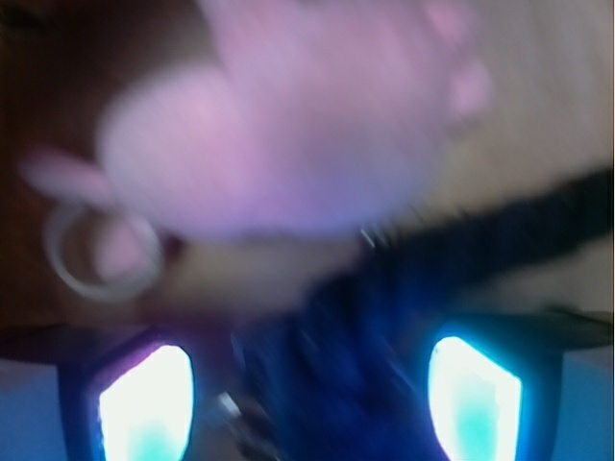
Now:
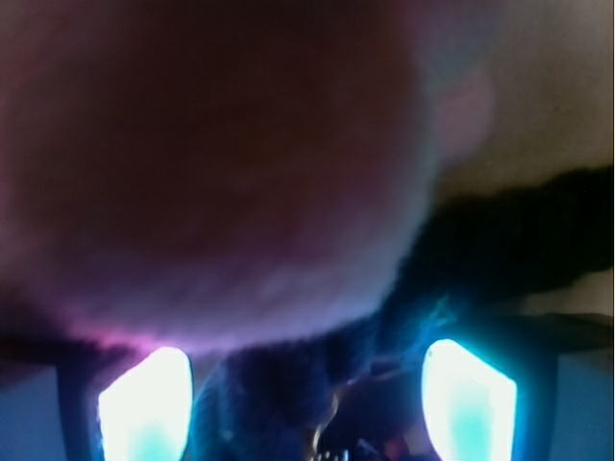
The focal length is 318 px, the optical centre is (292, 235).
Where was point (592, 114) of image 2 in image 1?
[568, 96]
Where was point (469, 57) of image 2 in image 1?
[474, 54]
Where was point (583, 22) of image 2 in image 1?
[554, 33]
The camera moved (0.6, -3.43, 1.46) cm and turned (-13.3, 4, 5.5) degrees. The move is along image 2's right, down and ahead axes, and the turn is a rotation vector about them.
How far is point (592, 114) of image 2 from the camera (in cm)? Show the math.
Same point in image 1: (568, 96)
Lens distortion: too large to triangulate
Depth ~ 4.9 cm
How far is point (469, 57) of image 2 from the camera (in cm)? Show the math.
Same point in image 1: (474, 54)
Lens distortion: too large to triangulate
Depth ~ 4.7 cm
